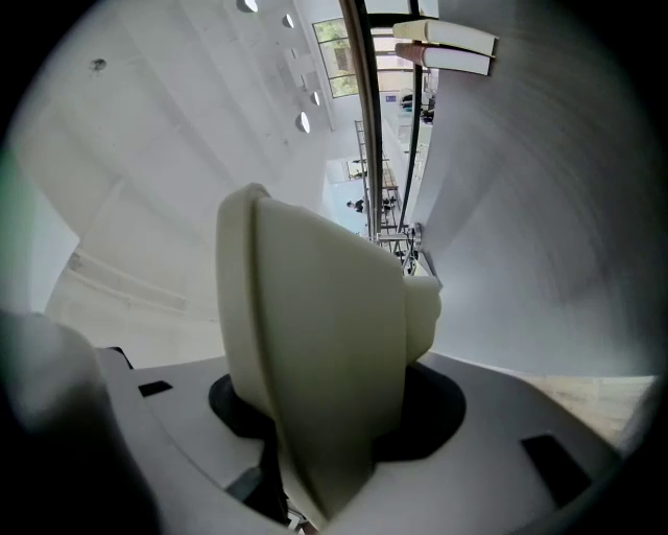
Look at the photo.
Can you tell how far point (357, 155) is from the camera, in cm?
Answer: 488.3cm
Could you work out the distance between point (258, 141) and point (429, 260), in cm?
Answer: 491.4cm
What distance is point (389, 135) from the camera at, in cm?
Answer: 447.4cm
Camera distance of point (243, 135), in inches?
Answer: 110.9in
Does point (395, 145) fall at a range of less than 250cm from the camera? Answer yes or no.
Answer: No
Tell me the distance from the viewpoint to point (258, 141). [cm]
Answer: 330.9cm
